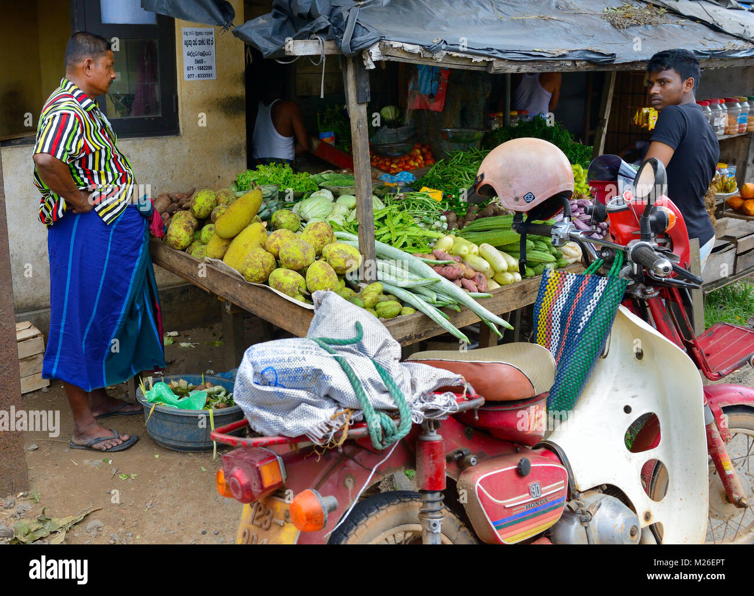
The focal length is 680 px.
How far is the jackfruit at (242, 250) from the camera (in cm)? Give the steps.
Endpoints: (263, 226), (228, 265)
Actual span ≈ 33.2 cm
Span in the image = sqrt((263 - 228)^2 + (265 - 226)^2) = 52 px
Depth = focal length * actual span / span in the image = 680 * 33.2 / 52 = 434.2 cm
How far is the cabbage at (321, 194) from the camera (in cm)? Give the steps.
Endpoints: (310, 195), (333, 199)
Actual span ≈ 18.3 cm
Span in the image = sqrt((333 - 310)^2 + (199 - 195)^2) = 23 px
Depth = focal length * actual span / span in the image = 680 * 18.3 / 23 = 541.0 cm
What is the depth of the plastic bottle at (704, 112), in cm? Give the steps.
Endpoints: (696, 100), (709, 121)
Actual span ≈ 26.9 cm
Span in the image = sqrt((709 - 696)^2 + (121 - 100)^2) = 25 px
Depth = focal length * actual span / span in the image = 680 * 26.9 / 25 = 731.7 cm
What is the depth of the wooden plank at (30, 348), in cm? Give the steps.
Endpoints: (17, 350), (44, 343)
Actual span ≈ 20.0 cm
Span in the image = sqrt((44 - 17)^2 + (350 - 343)^2) = 28 px
Depth = focal length * actual span / span in the image = 680 * 20.0 / 28 = 485.7 cm
